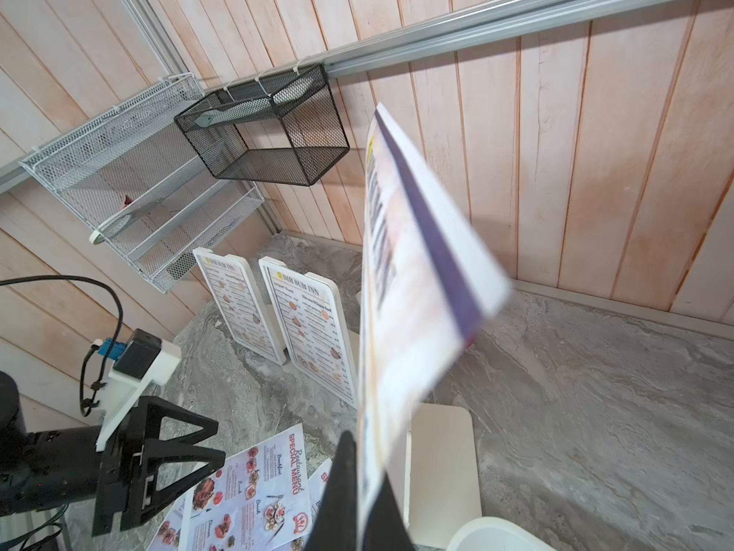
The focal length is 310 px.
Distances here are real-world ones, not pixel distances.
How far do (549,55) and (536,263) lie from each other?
0.29m

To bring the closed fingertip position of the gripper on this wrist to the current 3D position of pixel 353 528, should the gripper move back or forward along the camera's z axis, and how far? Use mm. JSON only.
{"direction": "back", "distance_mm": 34}

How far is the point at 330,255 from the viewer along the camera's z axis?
2.598 feet

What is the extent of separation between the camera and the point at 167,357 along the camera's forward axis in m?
0.29

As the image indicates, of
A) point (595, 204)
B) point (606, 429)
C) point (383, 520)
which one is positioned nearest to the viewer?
point (383, 520)

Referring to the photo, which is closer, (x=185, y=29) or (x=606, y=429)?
(x=606, y=429)

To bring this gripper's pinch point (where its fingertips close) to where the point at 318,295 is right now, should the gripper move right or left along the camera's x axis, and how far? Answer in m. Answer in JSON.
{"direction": "left", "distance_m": 0.065}

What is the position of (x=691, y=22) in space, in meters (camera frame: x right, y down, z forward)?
(0.286, -0.208, 0.277)

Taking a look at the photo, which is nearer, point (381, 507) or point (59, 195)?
point (381, 507)

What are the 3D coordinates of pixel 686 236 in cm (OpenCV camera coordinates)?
(38.7, -4.5, 38.3)

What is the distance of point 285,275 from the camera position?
0.45 metres

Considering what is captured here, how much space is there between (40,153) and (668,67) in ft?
3.04

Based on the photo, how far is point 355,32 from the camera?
17.56 inches

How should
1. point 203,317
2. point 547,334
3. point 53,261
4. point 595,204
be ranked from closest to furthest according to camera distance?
1. point 595,204
2. point 547,334
3. point 53,261
4. point 203,317

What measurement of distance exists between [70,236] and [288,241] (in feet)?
1.56

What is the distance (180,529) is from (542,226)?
711 millimetres

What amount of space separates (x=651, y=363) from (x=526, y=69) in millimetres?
379

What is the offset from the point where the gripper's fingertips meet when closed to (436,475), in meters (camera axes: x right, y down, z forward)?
(0.091, 0.193, 0.308)

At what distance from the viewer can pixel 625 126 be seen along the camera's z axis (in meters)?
0.35

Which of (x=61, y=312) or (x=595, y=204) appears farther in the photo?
(x=61, y=312)

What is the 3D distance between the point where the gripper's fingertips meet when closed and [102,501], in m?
0.29

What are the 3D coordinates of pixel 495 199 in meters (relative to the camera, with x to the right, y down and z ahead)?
(0.206, -0.114, 0.501)

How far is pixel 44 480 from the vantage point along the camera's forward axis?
24.0 centimetres

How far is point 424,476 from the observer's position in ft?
1.34

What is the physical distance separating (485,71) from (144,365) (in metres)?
0.49

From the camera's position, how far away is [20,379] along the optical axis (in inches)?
23.97

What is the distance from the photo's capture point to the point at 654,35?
29.3 centimetres
